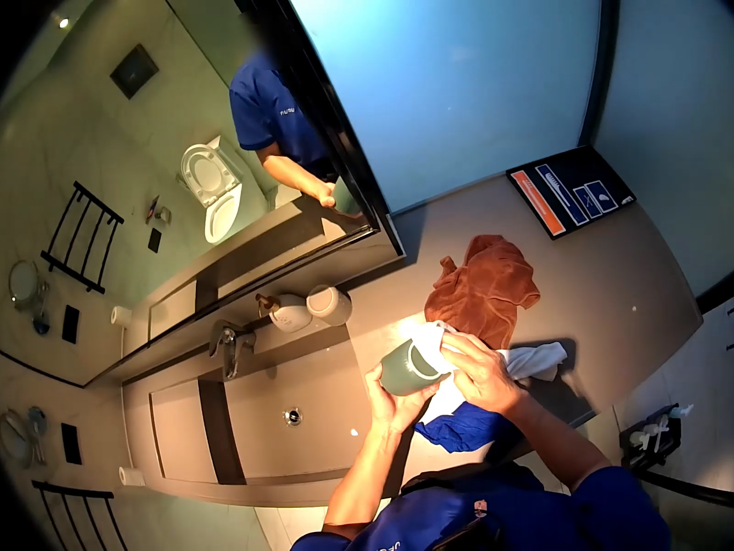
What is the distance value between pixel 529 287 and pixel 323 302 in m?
0.449

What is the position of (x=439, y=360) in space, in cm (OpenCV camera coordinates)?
(10.3, 12.3, 38.6)

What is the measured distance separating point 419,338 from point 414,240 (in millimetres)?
347

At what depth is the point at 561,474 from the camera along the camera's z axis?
0.275 meters

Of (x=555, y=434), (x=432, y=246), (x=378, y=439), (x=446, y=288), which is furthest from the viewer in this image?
(x=432, y=246)

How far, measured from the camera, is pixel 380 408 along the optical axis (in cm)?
41.2

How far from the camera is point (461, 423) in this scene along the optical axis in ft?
1.569

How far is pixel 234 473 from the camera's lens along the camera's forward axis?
2.159 ft

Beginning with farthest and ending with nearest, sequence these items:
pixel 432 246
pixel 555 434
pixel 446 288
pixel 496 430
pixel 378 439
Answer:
pixel 432 246
pixel 446 288
pixel 496 430
pixel 378 439
pixel 555 434

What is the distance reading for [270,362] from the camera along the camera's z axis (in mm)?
841

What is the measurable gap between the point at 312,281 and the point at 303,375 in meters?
0.311

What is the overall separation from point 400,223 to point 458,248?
0.554 feet

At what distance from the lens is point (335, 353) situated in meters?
0.784

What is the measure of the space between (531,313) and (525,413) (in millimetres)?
354

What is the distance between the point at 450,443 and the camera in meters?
0.459

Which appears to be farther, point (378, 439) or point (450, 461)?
point (450, 461)

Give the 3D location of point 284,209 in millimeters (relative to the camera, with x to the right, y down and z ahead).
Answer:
(-275, -217, 896)

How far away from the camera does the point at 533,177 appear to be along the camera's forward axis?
64.3 centimetres

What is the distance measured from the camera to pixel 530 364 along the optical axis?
46.7 cm

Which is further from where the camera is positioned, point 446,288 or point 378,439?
point 446,288

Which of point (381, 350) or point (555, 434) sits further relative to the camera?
point (381, 350)

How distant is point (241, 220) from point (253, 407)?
52.83 inches

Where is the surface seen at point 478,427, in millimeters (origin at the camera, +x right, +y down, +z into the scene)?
(213, 299, 466)
